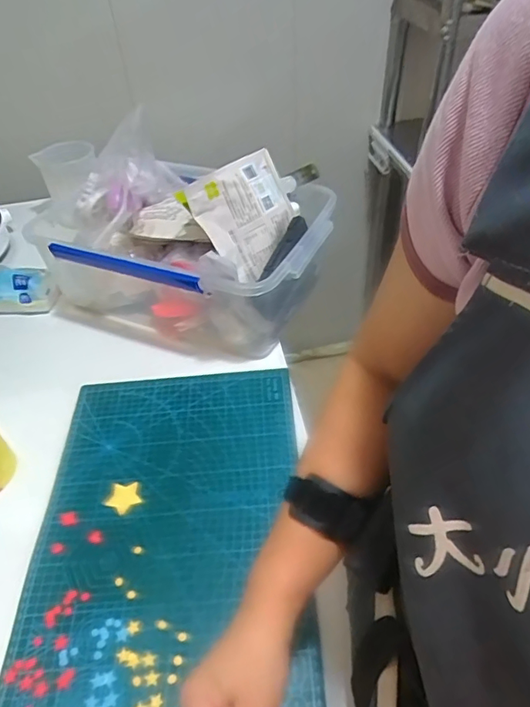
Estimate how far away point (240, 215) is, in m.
0.71
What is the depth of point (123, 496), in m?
0.60
